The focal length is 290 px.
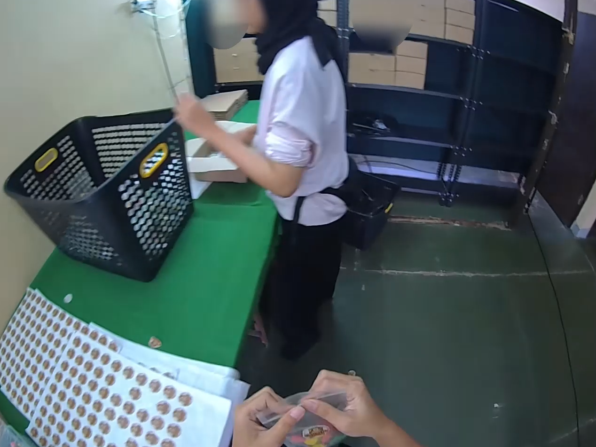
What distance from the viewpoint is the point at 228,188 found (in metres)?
1.034

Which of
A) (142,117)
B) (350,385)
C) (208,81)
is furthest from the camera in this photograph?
(208,81)

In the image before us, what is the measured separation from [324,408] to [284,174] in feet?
1.546

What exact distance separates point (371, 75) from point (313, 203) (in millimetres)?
1324

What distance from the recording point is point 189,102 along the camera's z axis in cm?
58.9

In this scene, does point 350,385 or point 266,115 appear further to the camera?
point 266,115

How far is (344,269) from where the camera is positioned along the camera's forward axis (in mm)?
1730

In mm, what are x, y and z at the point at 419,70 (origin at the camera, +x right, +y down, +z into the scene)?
(775, -969, 1537)

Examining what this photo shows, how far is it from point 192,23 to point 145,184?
4.487ft

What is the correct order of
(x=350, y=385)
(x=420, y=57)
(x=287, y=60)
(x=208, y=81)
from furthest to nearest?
(x=208, y=81), (x=420, y=57), (x=287, y=60), (x=350, y=385)

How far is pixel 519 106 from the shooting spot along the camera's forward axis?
1472mm

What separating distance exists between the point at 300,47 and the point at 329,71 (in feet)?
0.271

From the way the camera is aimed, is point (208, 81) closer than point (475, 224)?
Yes

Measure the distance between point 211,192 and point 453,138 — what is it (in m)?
1.717

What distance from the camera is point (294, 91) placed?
0.514m

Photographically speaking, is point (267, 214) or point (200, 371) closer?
point (200, 371)

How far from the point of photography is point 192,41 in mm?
1438

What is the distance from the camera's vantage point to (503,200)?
81.20 inches

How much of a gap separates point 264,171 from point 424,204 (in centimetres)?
174.2

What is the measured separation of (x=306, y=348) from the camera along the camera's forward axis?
1318mm

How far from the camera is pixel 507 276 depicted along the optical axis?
150.7 centimetres

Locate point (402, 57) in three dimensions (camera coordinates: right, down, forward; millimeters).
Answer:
(662, -1045, 1527)

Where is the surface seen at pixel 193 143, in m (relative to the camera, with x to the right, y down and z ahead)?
(-0.449, -0.336, 1.145)
